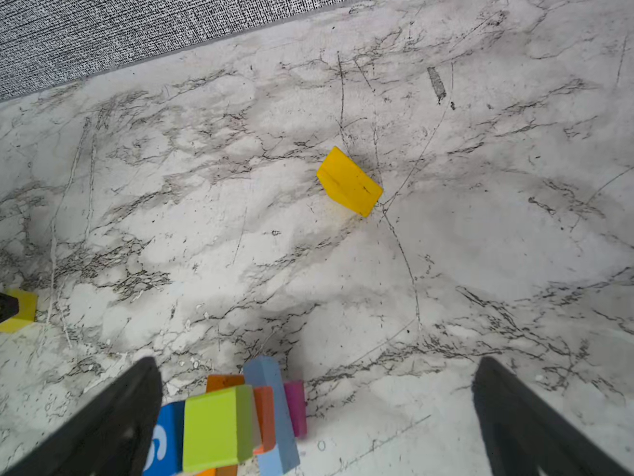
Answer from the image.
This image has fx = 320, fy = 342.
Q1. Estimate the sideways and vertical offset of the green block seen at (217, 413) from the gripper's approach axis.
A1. Left by 4.8 centimetres; down by 7.6 centimetres.

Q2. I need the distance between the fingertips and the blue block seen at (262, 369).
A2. Approx. 13.2 centimetres.

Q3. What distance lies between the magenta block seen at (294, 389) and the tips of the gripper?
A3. Approx. 15.3 centimetres.

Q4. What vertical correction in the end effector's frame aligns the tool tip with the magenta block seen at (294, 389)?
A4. Down by 12.8 centimetres.

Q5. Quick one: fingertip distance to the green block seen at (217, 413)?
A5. Approx. 9.7 centimetres.

